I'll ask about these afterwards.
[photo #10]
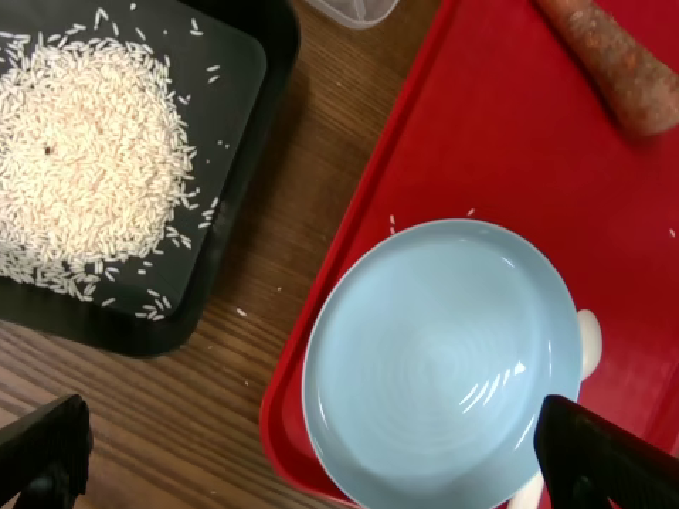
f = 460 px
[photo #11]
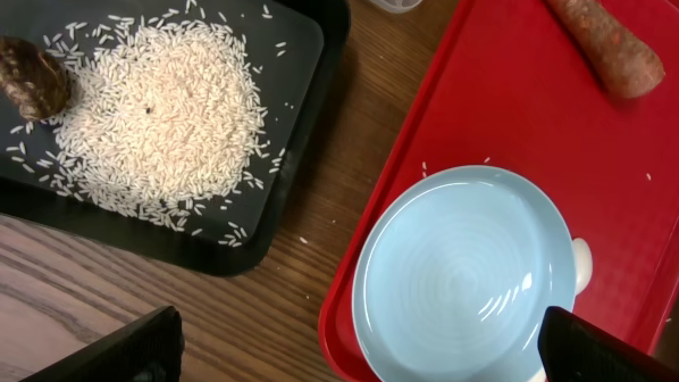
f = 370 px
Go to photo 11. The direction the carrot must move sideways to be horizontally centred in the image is left.
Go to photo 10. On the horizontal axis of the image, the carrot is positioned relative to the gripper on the right.
